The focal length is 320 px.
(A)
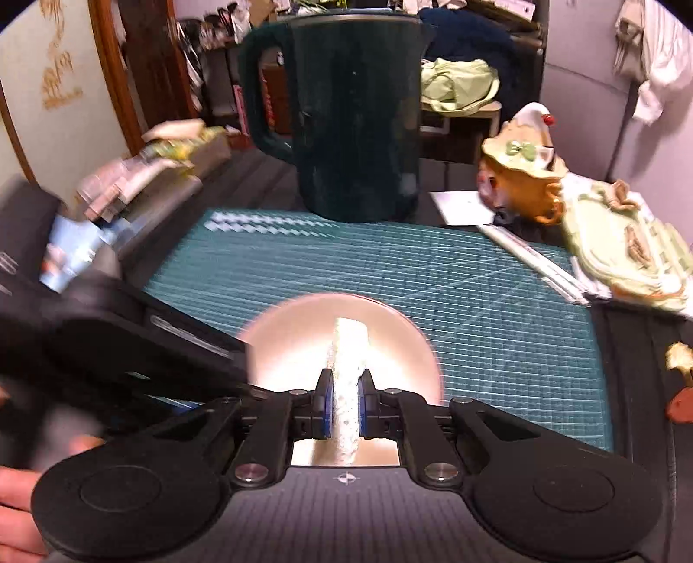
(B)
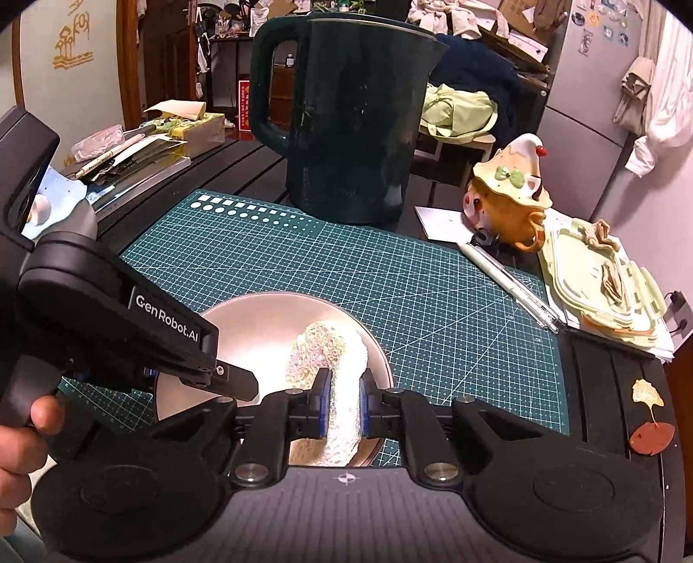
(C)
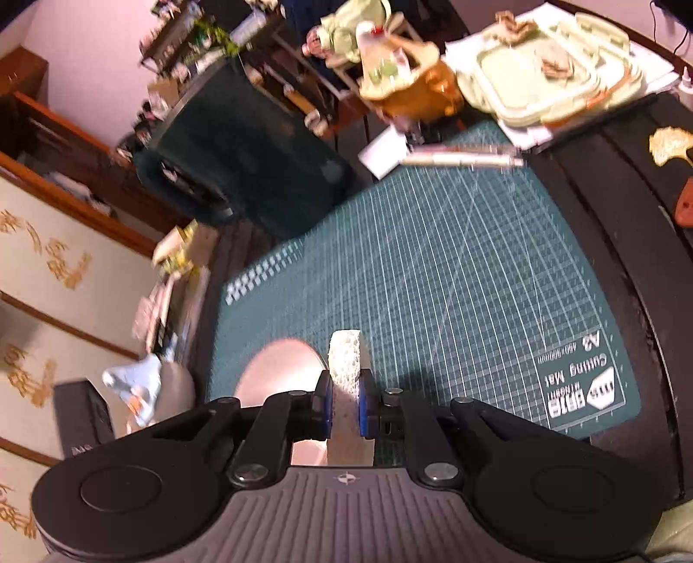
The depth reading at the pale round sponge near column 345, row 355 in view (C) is 130 millimetres.
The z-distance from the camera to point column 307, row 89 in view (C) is 1492 millimetres.
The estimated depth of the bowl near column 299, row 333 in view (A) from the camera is 192 millimetres.
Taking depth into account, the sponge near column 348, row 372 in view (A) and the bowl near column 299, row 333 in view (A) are 78 millimetres apart.
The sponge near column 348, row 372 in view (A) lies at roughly 120 millimetres from the camera.
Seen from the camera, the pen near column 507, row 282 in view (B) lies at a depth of 298 millimetres.
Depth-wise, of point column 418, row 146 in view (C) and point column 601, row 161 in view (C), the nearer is point column 601, row 161 in view (C).
